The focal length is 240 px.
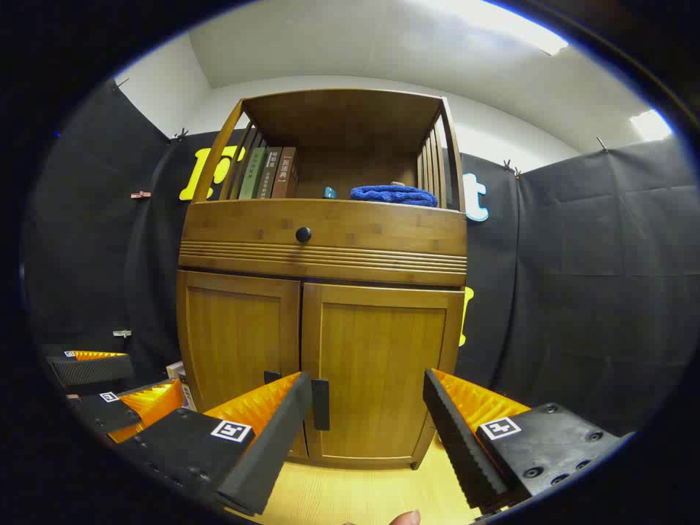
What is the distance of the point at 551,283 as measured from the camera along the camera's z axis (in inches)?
29.43

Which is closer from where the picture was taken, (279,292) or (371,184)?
(279,292)

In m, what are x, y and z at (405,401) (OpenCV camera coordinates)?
(0.098, 0.288, 0.349)

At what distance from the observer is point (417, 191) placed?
0.462 m

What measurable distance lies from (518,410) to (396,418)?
15.14 inches

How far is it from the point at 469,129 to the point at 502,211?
0.630 m

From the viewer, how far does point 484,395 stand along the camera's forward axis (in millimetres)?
86

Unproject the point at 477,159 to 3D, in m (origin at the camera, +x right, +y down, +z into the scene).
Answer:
(0.676, -0.638, 1.010)

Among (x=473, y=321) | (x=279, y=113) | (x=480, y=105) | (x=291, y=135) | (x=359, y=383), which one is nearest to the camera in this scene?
(x=359, y=383)

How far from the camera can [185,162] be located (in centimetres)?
79.9

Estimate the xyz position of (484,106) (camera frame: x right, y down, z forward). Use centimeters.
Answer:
(101.6, -140.1, 121.3)

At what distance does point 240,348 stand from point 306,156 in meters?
0.752

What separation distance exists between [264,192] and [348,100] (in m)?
0.378

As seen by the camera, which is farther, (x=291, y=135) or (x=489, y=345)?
(x=489, y=345)

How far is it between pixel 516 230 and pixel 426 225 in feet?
3.118

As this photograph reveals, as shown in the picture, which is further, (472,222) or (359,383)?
(472,222)

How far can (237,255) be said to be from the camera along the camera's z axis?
37.5cm

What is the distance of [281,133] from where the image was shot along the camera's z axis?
0.669 m

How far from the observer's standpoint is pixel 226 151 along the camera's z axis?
0.826 metres

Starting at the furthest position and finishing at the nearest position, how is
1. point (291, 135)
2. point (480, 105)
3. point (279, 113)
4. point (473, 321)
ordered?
point (480, 105), point (473, 321), point (291, 135), point (279, 113)

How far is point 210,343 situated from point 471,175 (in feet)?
4.086

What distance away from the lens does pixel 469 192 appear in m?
0.955

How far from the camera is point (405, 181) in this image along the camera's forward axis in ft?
2.593
